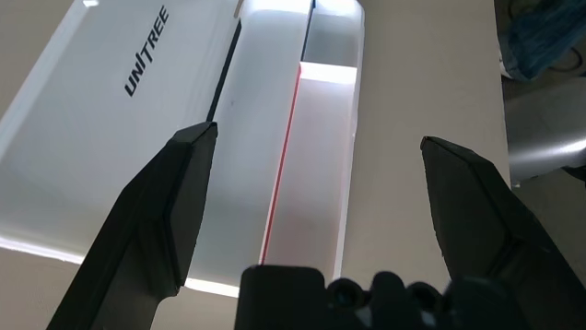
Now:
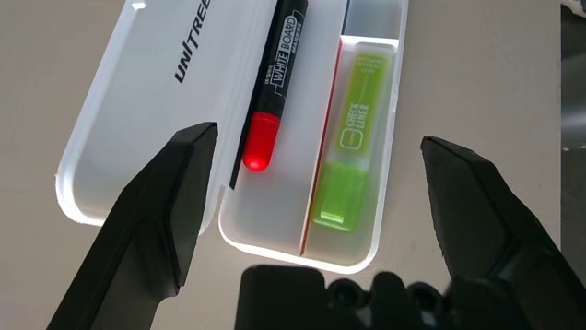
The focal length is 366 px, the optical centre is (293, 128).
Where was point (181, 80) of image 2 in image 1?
[132, 94]
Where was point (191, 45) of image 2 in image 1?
[144, 58]
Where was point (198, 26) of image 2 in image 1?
[154, 39]
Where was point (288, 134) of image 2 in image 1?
[244, 159]
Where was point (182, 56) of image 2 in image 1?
[134, 68]
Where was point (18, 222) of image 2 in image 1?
out of view
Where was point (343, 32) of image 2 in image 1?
[302, 59]
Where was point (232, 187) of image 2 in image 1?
hidden
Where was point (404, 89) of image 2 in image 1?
[361, 118]
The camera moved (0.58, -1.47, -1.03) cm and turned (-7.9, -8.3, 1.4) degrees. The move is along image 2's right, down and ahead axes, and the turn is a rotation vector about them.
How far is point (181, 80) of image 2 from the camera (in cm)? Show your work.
In image 1: (132, 94)
Lens distortion: small
With the camera's turn undone = (132, 94) rotated by (7.9, 8.3, -1.4) degrees = (188, 48)
Parallax in y = 48 − 80 = -32 px
Pixels from centre = 48 − 128 = -80 px
Depth = (focal length × move down − pixels from centre × move ahead) / parallax = (366 × (-1.47) − (-80) × (-1.03)) / (-32) = (-538.02 − 82.4) / (-32) = -620.42 / (-32) = 19.4 cm
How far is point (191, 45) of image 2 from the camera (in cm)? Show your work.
In image 1: (144, 58)
Lens distortion: small
With the camera's turn undone = (144, 58) rotated by (7.9, 8.3, -1.4) degrees = (197, 12)
Parallax in y = 12 − 45 = -33 px
Pixels from centre = 12 − 128 = -116 px
Depth = (focal length × move down − pixels from centre × move ahead) / parallax = (366 × (-1.47) − (-116) × (-1.03)) / (-33) = (-538.02 − 119.48) / (-33) = -657.5 / (-33) = 19.9 cm
